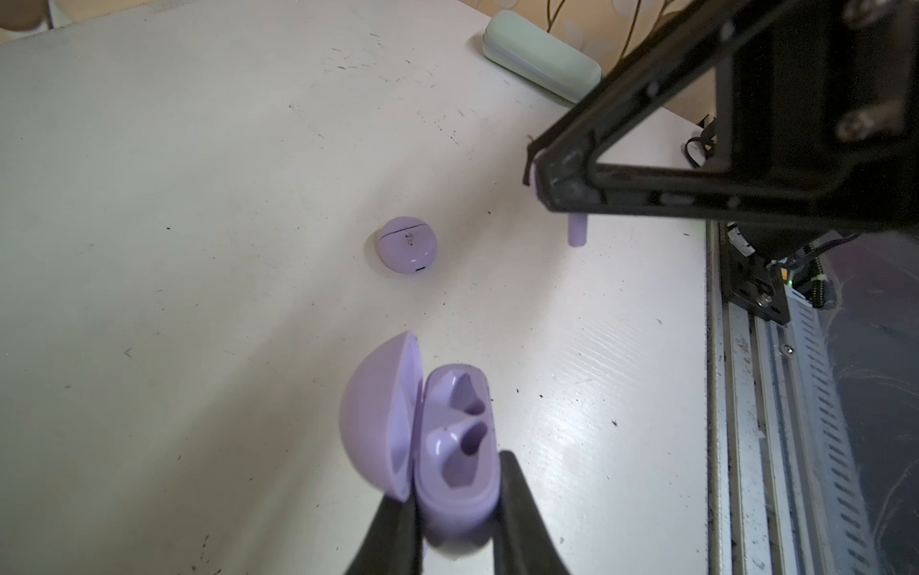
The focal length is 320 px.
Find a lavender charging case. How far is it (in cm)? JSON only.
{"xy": [416, 434], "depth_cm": 8.6}
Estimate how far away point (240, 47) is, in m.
0.37
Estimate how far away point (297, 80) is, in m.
0.36
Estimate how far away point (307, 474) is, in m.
0.19
